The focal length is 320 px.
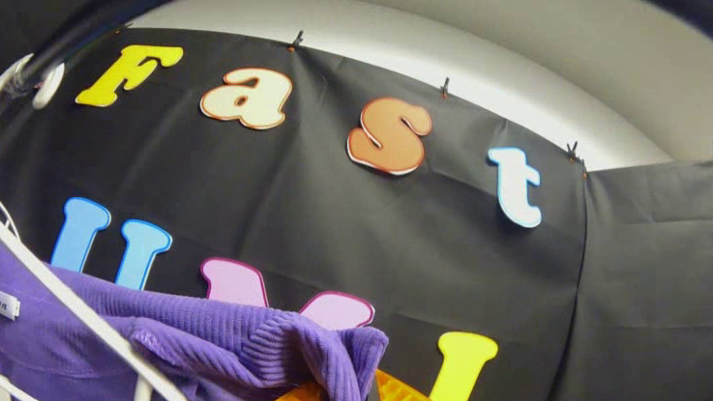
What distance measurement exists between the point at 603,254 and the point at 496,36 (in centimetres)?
154.0

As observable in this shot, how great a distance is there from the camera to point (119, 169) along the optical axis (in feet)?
1.887

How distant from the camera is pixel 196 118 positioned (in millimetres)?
672

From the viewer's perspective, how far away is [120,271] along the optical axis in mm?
496

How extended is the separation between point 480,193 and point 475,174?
63 mm

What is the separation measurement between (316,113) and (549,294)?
2.593ft

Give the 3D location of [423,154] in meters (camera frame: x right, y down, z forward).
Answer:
(0.166, -0.133, 0.754)

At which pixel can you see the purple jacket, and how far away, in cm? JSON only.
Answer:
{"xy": [192, 346], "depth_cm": 9.7}

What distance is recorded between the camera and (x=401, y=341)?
1.749ft

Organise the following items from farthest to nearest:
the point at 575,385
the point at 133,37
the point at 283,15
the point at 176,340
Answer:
the point at 283,15 → the point at 133,37 → the point at 575,385 → the point at 176,340

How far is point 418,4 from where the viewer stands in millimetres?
1508

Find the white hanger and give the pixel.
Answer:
(45, 288)

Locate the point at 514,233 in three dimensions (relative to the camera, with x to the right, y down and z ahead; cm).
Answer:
(39.7, 8.6, 70.4)

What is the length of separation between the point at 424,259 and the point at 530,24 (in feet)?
5.735

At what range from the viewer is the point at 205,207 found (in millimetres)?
591

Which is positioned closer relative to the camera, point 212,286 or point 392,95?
point 212,286

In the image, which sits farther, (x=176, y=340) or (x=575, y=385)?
(x=575, y=385)

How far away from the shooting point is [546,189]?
2.679ft

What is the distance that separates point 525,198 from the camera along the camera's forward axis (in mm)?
764
